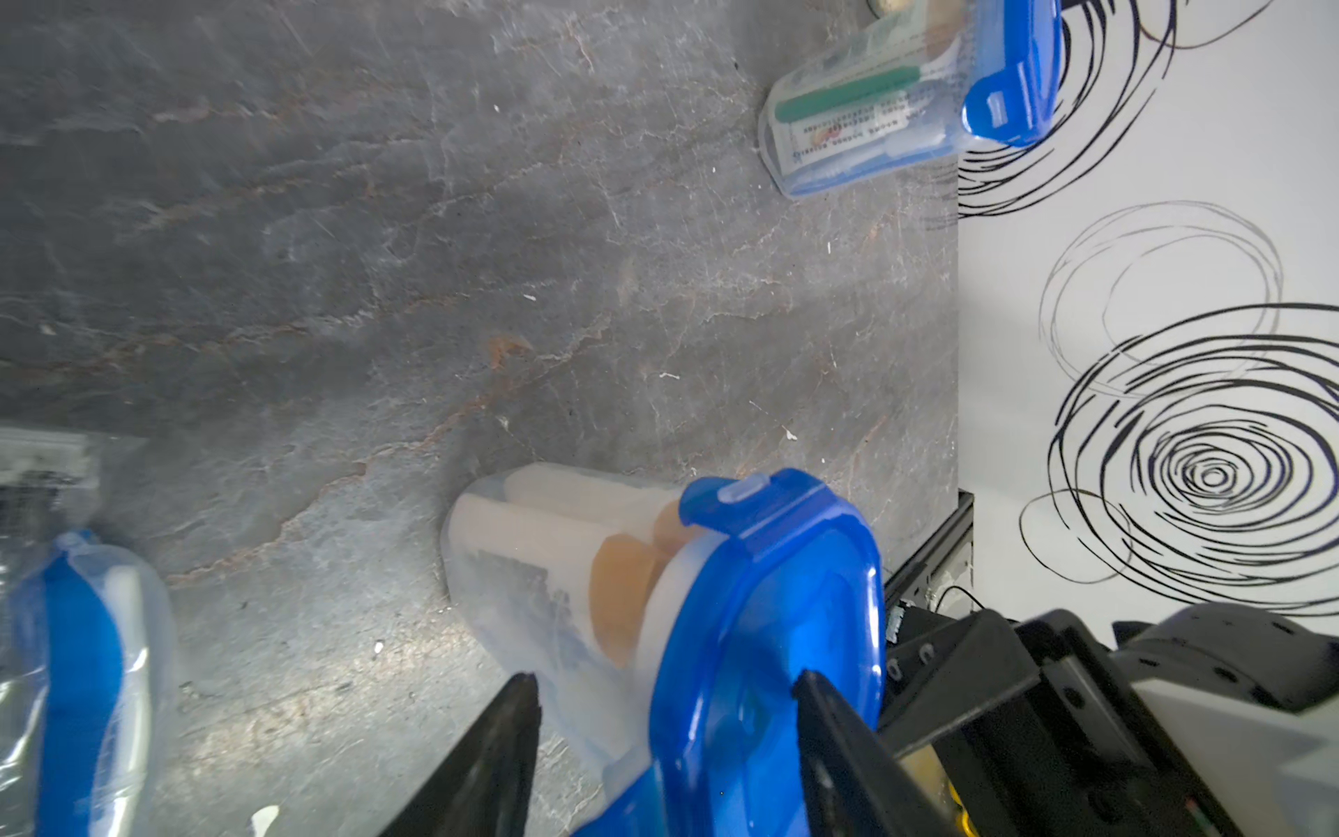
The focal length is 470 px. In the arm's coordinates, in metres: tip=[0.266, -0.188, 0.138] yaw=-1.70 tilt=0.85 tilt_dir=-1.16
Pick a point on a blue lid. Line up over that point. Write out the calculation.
Blue lid: at (768, 616)
Where the gripper would land: (665, 688)
Gap right in the picture ~ 0.015 m
Gap up in the picture ~ 0.014 m
Picture right, in the arm's axes = (cos(yaw), sin(yaw)) = (cos(-1.70), sin(-1.70)) = (-0.129, -0.992)
Picture up, in the arm's axes = (-sin(yaw), cos(yaw)) = (0.992, -0.129)
Move = gap right * picture right + gap up * picture up = 0.015 * (-0.129, -0.992) + 0.014 * (0.992, -0.129) = (0.012, -0.017) m
Goal = tip + move = (0.266, -0.188) + (0.012, -0.017) = (0.278, -0.205) m
Distance to move = sqrt(0.012**2 + (-0.017)**2) = 0.021 m
Already lined up (within 0.02 m)? 0.021 >= 0.02, so no
